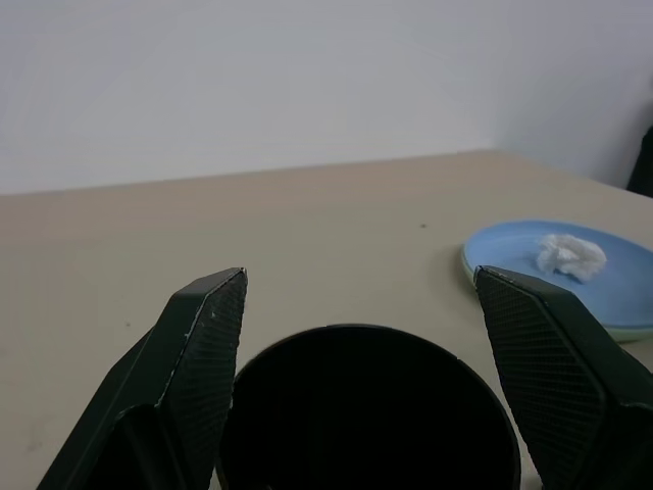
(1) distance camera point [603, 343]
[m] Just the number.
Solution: 0.064
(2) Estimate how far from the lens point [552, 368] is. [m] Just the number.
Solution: 0.069
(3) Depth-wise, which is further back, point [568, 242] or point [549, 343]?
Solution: point [568, 242]
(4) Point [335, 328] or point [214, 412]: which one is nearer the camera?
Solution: point [214, 412]
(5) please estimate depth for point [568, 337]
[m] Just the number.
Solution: 0.066
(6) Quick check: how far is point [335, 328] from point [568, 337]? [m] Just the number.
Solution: 0.103
